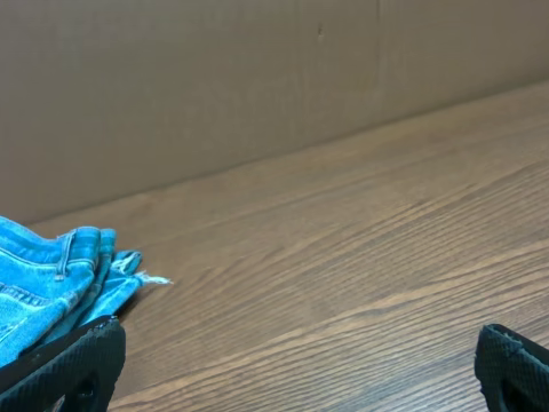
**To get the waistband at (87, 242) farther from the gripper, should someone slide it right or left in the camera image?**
Left.

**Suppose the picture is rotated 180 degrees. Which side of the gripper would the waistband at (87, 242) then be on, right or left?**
Right.

